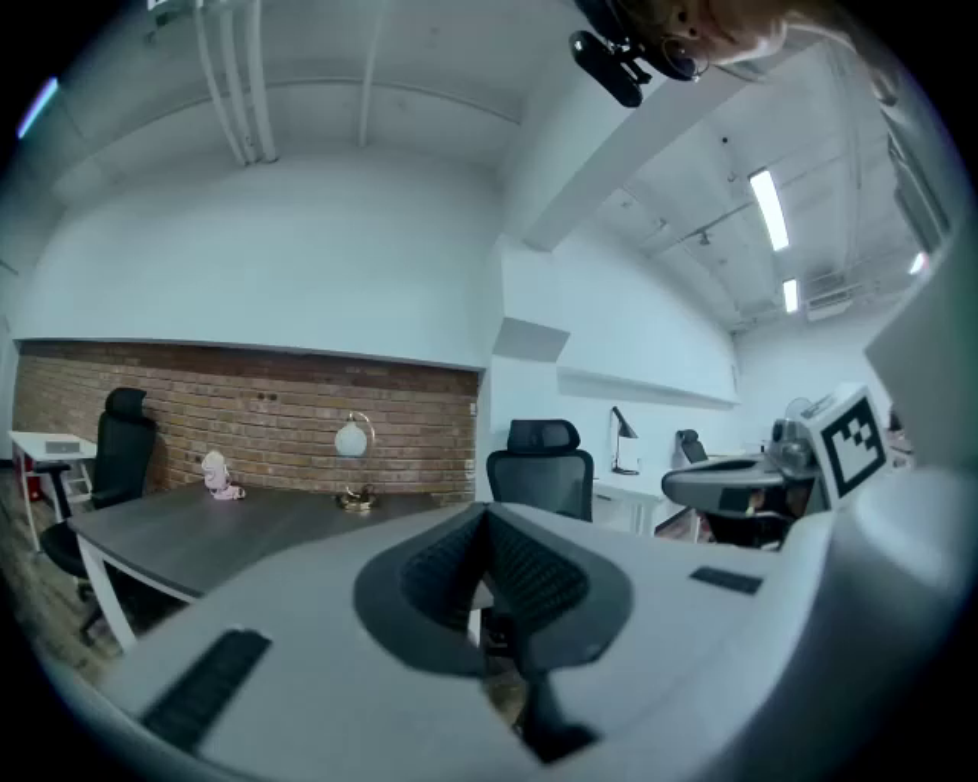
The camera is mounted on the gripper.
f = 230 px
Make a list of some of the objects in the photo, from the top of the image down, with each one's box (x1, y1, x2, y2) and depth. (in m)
- table lamp with round shade: [335, 411, 379, 512]; 0.845 m
- black office chair: [486, 420, 594, 522]; 1.000 m
- black office chair: [677, 429, 709, 463]; 1.985 m
- white desk: [593, 475, 665, 536]; 1.037 m

